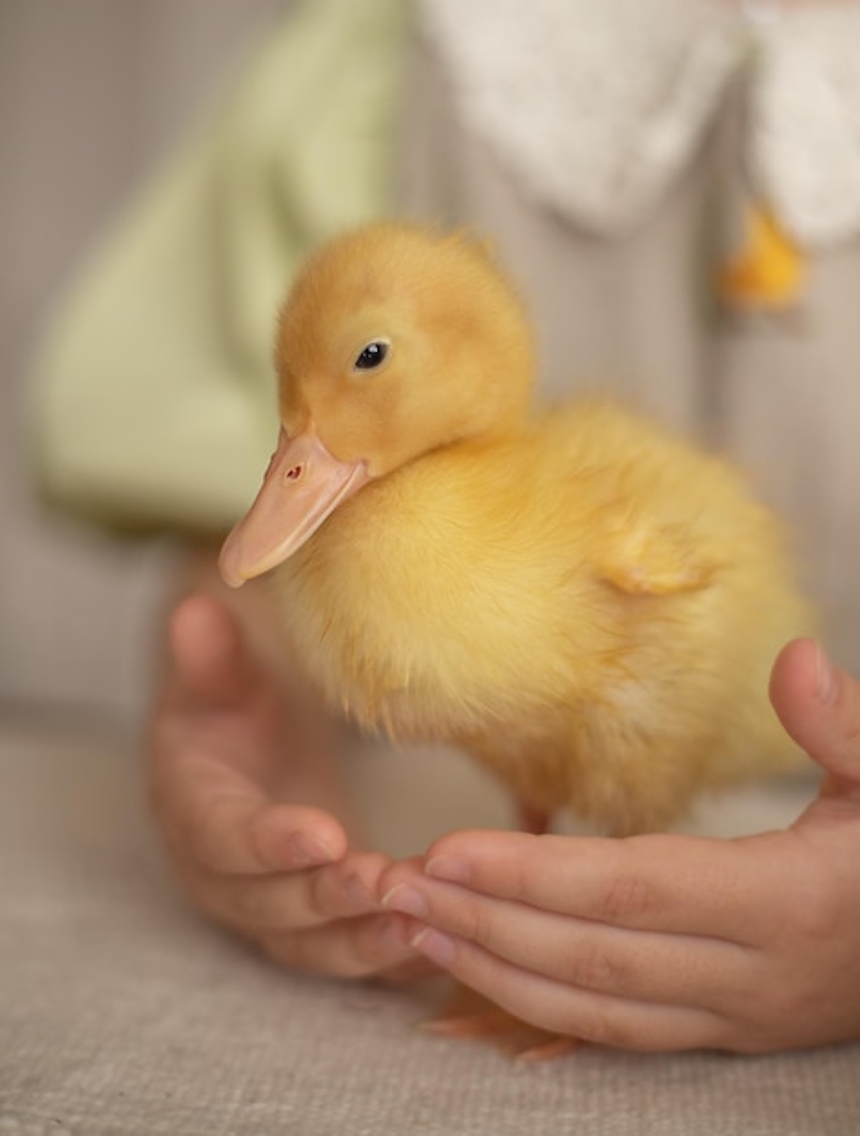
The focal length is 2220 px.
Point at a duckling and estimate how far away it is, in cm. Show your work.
Pixel: (508, 548)
Edges: (285, 309), (726, 783)
Size in pixels = sqrt((726 - 285)**2 + (783 - 309)**2) = 647 px
Actual size ~ 10.5 cm
Distance from the camera = focal length * actual size / size in pixels = 2220 * 10.5 / 647 = 36.0 cm
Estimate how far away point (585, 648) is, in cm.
35.6
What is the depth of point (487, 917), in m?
0.36
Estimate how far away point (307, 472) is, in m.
0.35
